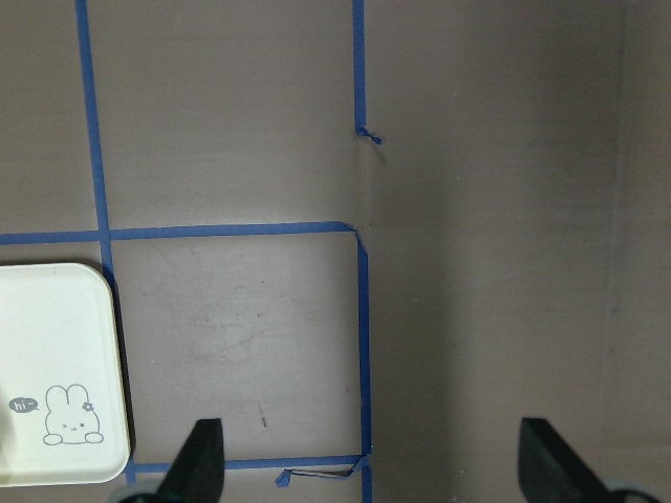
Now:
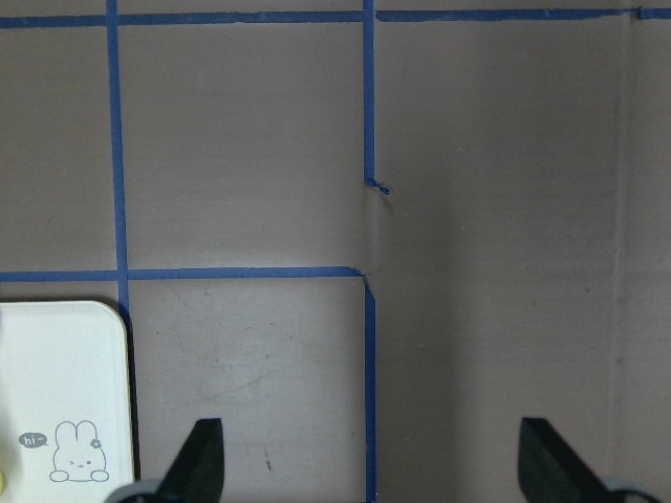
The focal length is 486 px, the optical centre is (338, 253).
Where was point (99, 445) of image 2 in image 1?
[91, 408]
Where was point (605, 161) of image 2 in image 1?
[606, 105]
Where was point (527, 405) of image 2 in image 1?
[522, 356]
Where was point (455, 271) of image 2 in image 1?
[450, 224]
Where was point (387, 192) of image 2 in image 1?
[379, 142]
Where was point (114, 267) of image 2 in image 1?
[95, 227]
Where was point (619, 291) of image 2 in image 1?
[616, 241]
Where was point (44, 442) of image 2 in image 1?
[35, 407]
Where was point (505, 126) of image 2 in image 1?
[503, 69]
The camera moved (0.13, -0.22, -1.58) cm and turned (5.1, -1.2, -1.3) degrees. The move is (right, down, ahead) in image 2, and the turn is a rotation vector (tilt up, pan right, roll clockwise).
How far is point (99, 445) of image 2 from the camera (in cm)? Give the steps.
Same point in image 1: (91, 408)
Lens distortion: small
With the camera's turn undone = (91, 408) rotated by (-5.1, 1.2, 1.3) degrees = (92, 449)
Disparity in x = 92 - 99 = -7 px, too small to triangulate
Depth by eye ≈ 48.3 cm
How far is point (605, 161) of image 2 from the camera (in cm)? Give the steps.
Same point in image 1: (606, 105)
Lens distortion: small
With the camera's turn undone = (606, 105) rotated by (-5.1, 1.2, 1.3) degrees = (616, 156)
Disparity in x = 616 - 605 = 11 px
Pixels from centre = 616 - 338 = 278 px
Depth = (focal length * move right - pixels from centre * move ahead) / disparity = (486 * 0.13 - 278 * (-1.58)) / 11 = (63.18 - (-439.24)) / 11 = 502.42 / 11 = 45.7 cm
